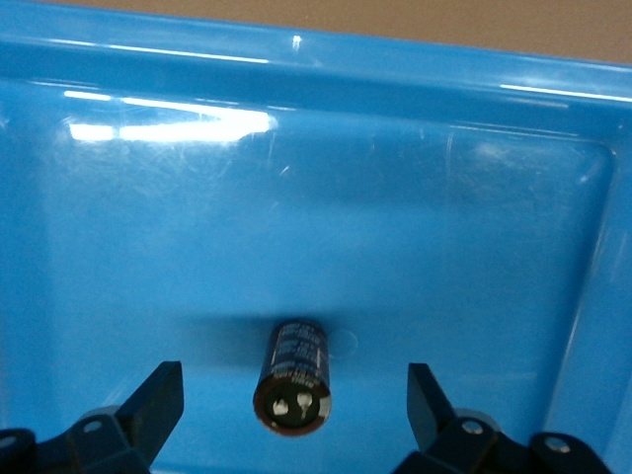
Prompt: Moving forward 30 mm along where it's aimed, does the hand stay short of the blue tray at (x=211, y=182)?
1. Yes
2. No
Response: 2

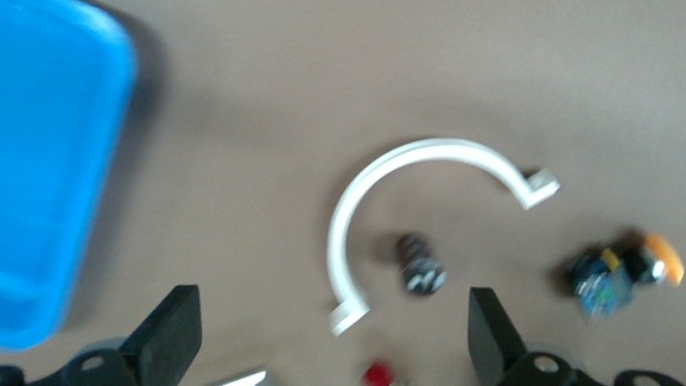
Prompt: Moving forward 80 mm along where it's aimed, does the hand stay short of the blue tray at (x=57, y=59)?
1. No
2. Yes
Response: 2

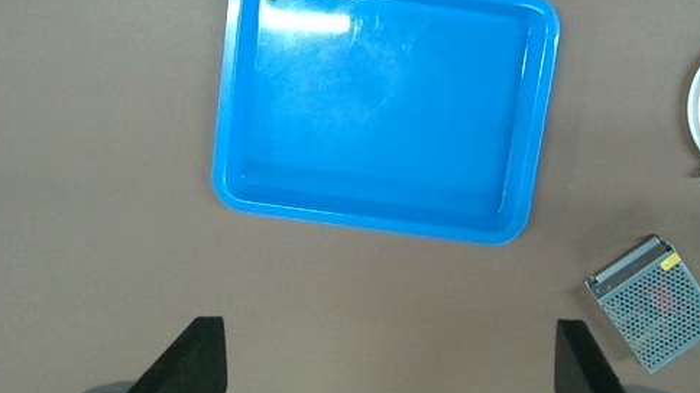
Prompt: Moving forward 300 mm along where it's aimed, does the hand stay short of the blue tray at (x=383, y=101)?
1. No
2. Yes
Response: 2

